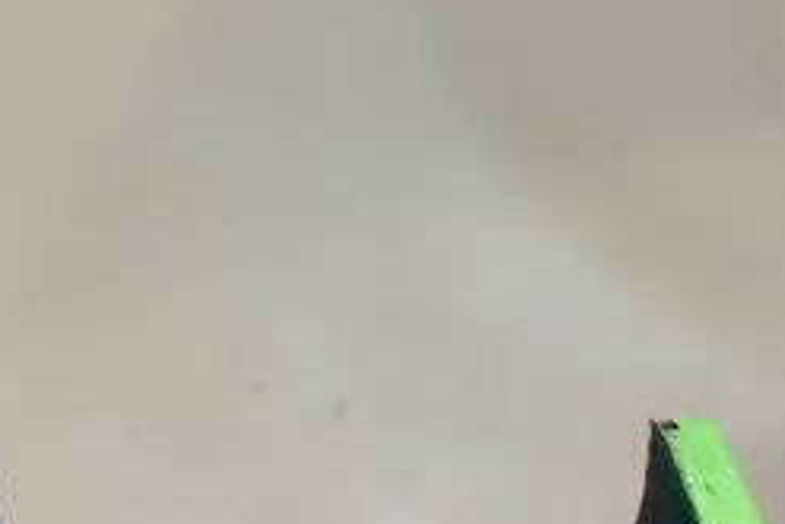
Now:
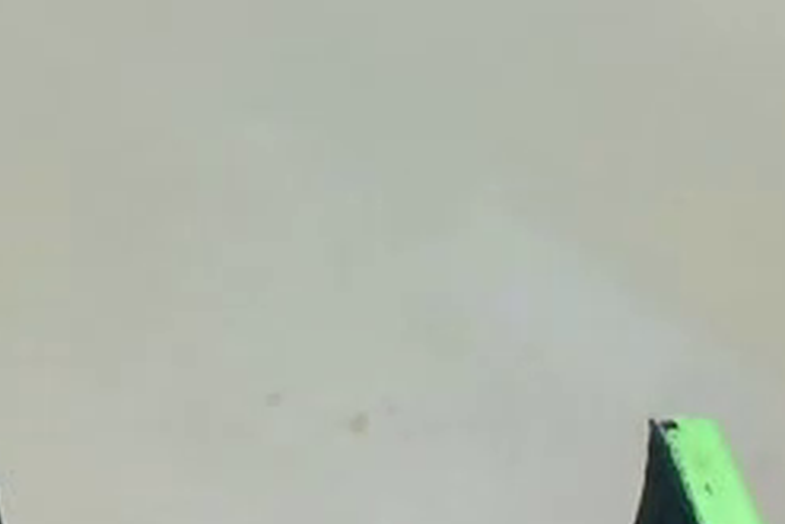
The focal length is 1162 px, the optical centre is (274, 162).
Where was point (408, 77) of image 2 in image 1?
[394, 70]
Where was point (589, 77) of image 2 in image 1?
[574, 69]
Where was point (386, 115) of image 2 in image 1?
[372, 108]
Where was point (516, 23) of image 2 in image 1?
[501, 16]
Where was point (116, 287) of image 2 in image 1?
[104, 280]
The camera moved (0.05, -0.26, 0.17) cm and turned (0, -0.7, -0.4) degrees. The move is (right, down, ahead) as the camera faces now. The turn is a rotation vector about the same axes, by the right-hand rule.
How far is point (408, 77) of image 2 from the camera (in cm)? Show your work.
Match in image 1: (394, 70)
Lens distortion: small
With the camera's turn undone = (394, 70) rotated by (0, 0.7, 0.4) degrees = (409, 71)
Shift in y = 71 - 77 = -6 px, too small to triangulate
Depth by eye: about 39.3 cm
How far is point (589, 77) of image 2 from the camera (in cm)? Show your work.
Match in image 1: (574, 69)
Lens distortion: too large to triangulate
Depth by eye: about 38.3 cm
